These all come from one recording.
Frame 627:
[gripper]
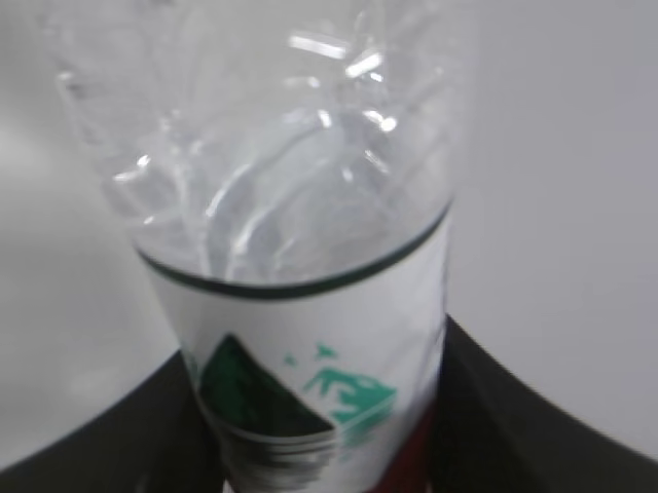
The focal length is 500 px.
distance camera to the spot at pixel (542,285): 31 cm
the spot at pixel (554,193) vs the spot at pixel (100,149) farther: the spot at pixel (554,193)
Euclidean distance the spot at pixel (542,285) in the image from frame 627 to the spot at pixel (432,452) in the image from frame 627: 24 cm
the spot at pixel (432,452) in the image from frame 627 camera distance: 10 cm
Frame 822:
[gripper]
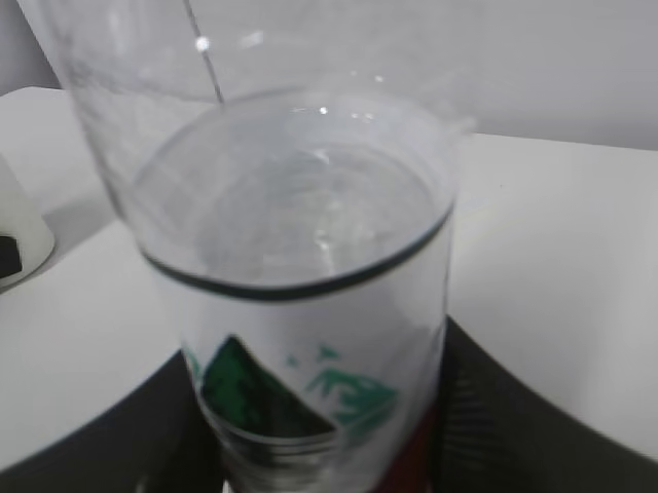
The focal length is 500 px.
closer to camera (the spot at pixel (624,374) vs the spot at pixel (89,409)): the spot at pixel (624,374)
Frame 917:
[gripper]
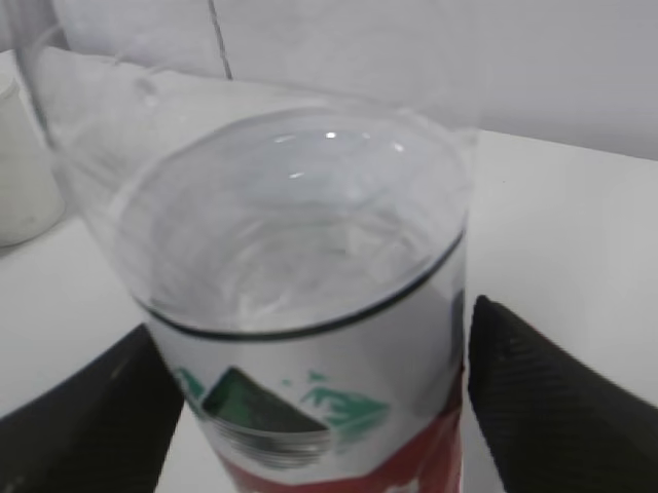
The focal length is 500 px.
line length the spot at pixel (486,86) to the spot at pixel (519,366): 29 cm
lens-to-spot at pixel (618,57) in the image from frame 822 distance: 28 cm
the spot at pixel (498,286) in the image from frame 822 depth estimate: 22 cm
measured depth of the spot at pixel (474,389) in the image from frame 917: 12 cm
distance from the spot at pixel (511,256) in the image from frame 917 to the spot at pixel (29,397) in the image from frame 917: 23 cm
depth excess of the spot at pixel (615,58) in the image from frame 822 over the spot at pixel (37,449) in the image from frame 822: 7 cm
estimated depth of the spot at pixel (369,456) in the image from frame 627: 8 cm
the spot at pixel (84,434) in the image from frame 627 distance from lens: 7 cm
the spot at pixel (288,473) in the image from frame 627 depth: 8 cm
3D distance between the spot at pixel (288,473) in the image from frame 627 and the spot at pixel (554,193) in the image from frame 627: 28 cm
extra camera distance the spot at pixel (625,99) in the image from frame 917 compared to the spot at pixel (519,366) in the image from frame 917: 21 cm
